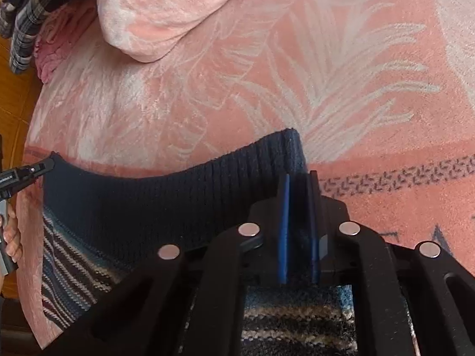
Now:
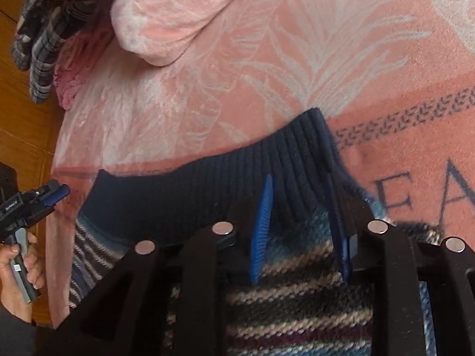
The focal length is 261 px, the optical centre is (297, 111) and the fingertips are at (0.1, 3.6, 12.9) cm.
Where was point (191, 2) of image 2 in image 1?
[185, 1]
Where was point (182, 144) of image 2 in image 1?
[162, 156]
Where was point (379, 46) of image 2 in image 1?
[385, 93]
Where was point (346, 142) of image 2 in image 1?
[338, 192]
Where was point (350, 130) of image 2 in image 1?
[343, 180]
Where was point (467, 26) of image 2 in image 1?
out of view
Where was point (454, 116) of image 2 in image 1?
[449, 183]
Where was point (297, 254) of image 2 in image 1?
[272, 306]
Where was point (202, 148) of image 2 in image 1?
[184, 166]
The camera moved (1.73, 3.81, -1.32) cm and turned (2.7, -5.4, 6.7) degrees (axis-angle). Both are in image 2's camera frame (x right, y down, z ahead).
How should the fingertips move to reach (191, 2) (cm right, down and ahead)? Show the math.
Match in image 1: (185, 1)
Lens distortion: too large to triangulate
Depth ≈ 28.4 cm
Right of the camera ≈ -13.1 cm
Down from the camera ≈ -13.6 cm
From the fingertips = (right, down, depth) − fingertips = (-13.1, -13.6, 28.4) − (0.1, 3.6, 12.9) = (-13.2, -17.2, 15.5) cm
Between the fingers? no
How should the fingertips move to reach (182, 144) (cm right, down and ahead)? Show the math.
Match in image 1: (162, 156)
Lens distortion: too large to triangulate
Depth ≈ 26.4 cm
Right of the camera ≈ -12.5 cm
Down from the camera ≈ 3.6 cm
From the fingertips = (right, down, depth) − fingertips = (-12.5, 3.6, 26.4) − (0.1, 3.6, 12.9) = (-12.6, 0.0, 13.5) cm
Between the fingers? no
